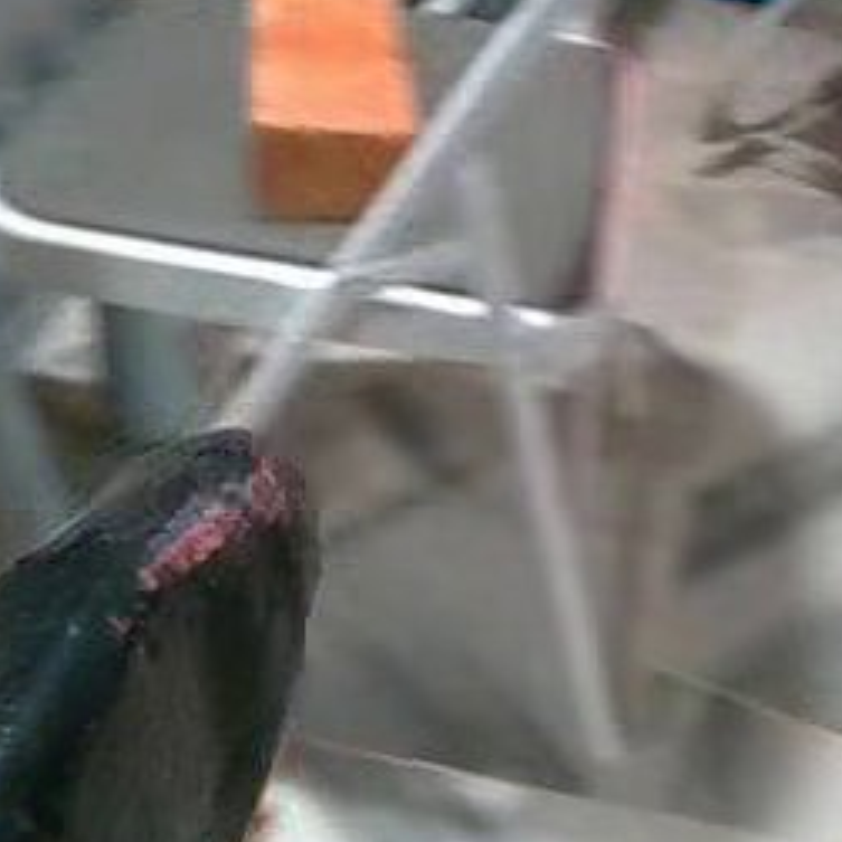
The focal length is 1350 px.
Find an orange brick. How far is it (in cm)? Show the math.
Position in the image: (333, 95)
Edges: (253, 98), (414, 98)
Apparent size = 414 − 253 = 161 px
Real size ≈ 9.3 cm
Distance from the camera = focal length × real size / apparent size = 1350 × 9.3 / 161 = 78.0 cm
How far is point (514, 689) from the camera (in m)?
1.043
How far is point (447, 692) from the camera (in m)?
1.032
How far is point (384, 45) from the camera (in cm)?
85.0
